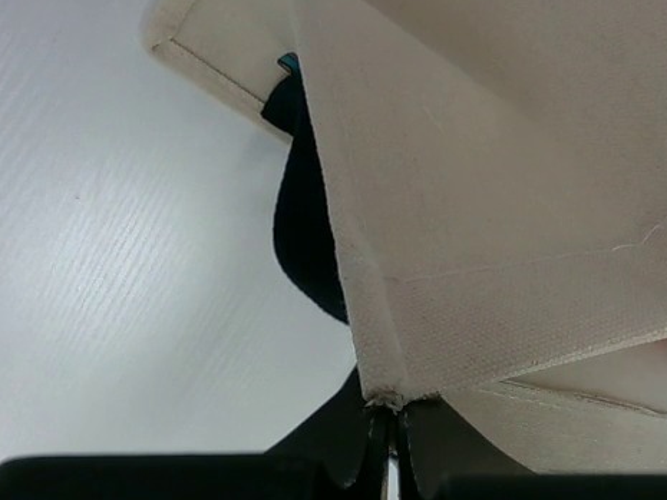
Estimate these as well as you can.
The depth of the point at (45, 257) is 26.6 cm.
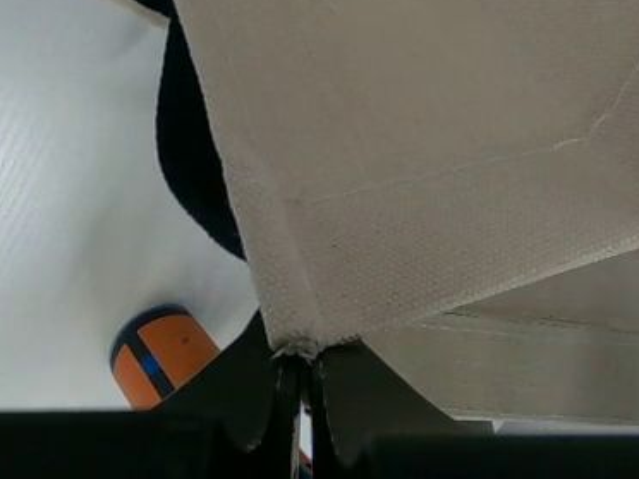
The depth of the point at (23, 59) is 25.6 cm.
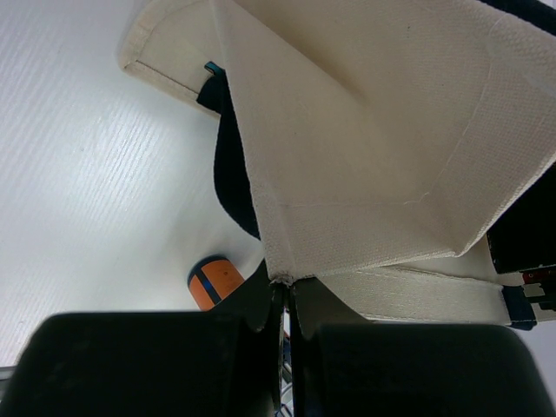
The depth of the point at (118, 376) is 3.4 cm.
